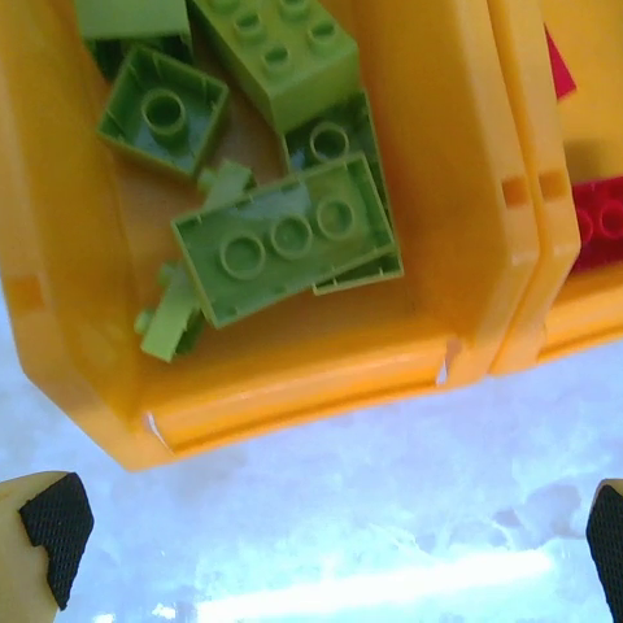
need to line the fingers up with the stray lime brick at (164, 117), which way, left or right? left
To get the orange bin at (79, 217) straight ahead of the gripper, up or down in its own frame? up
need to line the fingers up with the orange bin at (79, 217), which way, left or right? left
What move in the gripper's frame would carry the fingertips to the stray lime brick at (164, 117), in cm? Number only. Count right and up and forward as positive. (-5.6, 5.7, 10.7)
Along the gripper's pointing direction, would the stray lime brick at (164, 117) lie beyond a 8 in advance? No
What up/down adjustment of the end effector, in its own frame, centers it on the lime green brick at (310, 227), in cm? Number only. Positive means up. 2.9
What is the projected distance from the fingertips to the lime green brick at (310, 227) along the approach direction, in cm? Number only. 7.7
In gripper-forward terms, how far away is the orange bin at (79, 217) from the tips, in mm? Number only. 62
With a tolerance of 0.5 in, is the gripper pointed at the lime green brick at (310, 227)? No
